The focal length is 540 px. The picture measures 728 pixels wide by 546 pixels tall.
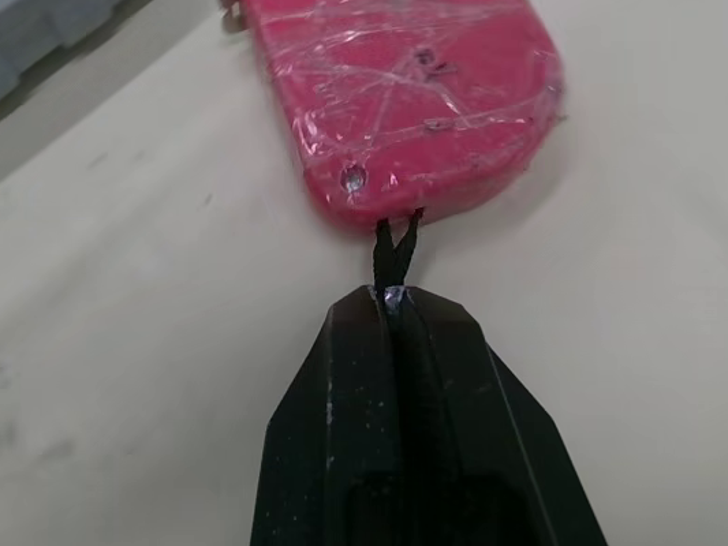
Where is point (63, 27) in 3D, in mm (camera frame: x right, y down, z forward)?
(-65, -53, 111)

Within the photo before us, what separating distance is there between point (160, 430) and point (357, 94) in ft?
0.23

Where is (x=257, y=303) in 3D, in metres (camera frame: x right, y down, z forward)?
(-0.021, 0.006, 0.103)

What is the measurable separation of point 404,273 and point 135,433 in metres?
0.06

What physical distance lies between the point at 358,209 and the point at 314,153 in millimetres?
13

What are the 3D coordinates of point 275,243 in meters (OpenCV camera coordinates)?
(-0.018, -0.006, 0.108)

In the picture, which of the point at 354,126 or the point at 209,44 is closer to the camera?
the point at 354,126

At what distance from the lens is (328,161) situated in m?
0.10

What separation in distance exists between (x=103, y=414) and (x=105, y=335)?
0.01 meters

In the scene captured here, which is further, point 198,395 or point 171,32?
point 171,32

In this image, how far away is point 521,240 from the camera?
11.0cm

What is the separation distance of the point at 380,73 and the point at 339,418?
69 mm

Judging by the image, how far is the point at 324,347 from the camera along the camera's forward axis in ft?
0.24

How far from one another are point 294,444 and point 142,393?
0.154ft

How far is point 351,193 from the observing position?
0.309 ft

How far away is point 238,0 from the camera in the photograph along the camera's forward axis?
0.389 ft

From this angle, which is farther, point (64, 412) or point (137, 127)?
point (137, 127)

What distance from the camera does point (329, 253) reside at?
108mm

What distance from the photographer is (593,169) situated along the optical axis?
11.6 cm

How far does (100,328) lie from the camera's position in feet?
0.33

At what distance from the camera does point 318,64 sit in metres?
0.10
